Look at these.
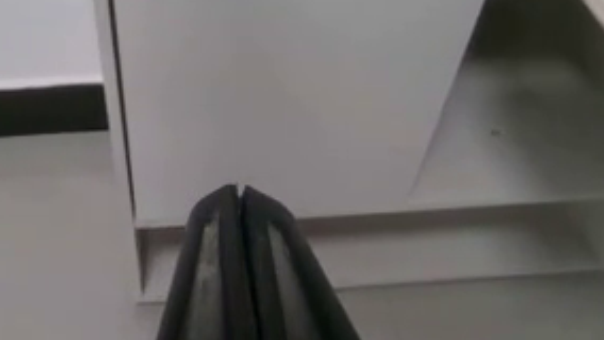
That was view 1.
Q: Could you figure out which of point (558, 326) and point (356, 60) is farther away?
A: That would be point (558, 326).
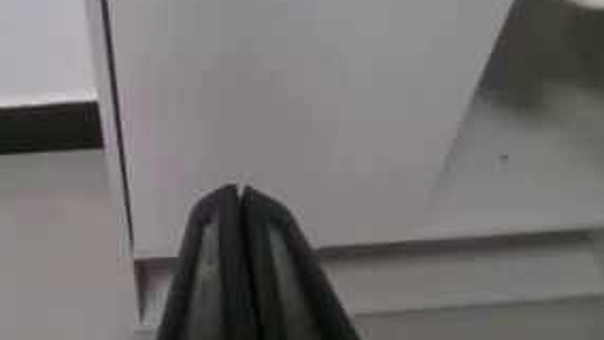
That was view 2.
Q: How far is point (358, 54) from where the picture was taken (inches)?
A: Close to 19.2 in.
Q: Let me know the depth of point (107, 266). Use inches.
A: 29.7 in, roughly.
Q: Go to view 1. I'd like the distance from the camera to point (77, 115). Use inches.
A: Maybe 33.4 in.
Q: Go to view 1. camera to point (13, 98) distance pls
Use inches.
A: Somewhere near 31.7 in.
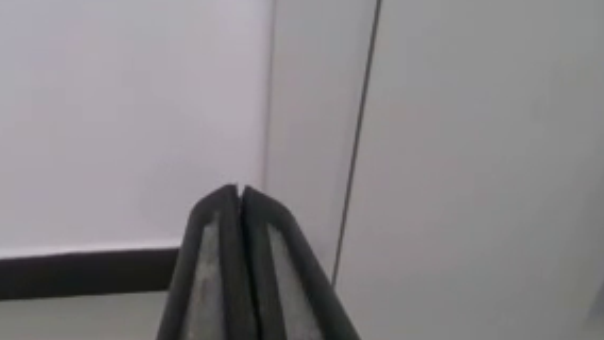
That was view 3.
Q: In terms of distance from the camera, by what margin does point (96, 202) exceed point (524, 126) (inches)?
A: My estimate is 10.6 in.
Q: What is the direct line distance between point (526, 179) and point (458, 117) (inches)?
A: Close to 3.8 in.
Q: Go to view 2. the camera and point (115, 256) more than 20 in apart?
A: Yep.
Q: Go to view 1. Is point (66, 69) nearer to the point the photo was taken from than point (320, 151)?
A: Nope.
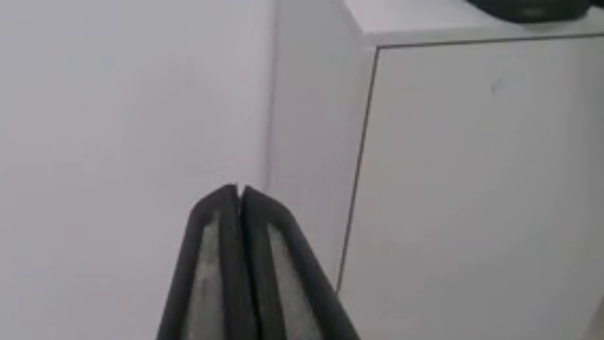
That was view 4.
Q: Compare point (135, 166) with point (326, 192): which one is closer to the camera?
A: The closer one is point (326, 192).
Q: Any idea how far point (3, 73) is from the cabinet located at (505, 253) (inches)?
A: 21.4 in
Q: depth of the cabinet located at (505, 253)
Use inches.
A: Looks like 25.3 in.
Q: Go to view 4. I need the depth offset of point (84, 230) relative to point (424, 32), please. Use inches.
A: Something like 14.9 in.
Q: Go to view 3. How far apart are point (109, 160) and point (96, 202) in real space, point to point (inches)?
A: Around 2.6 in.
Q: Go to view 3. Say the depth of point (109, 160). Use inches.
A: Around 31.8 in.
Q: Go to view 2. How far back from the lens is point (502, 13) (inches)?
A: 19.1 in.
